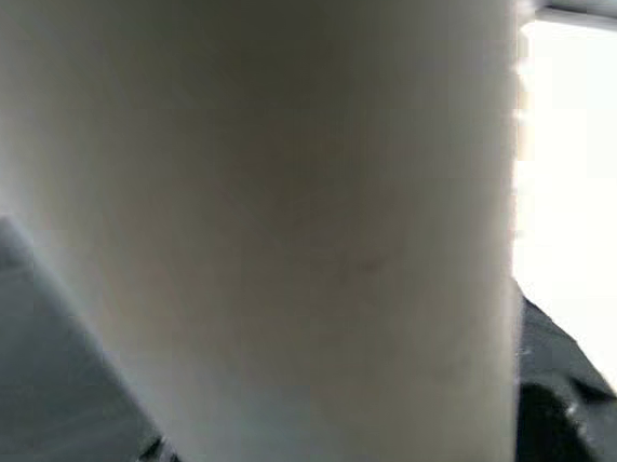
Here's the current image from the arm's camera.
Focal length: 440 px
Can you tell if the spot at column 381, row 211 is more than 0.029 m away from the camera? Yes
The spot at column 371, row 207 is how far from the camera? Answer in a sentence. In camera coordinates, the spot at column 371, row 207 has a depth of 0.047 m.
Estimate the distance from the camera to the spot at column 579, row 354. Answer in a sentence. The camera is separated from the spot at column 579, row 354 by 0.067 m.
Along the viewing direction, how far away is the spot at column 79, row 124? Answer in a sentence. From the lens, the spot at column 79, row 124 is about 0.042 m away.
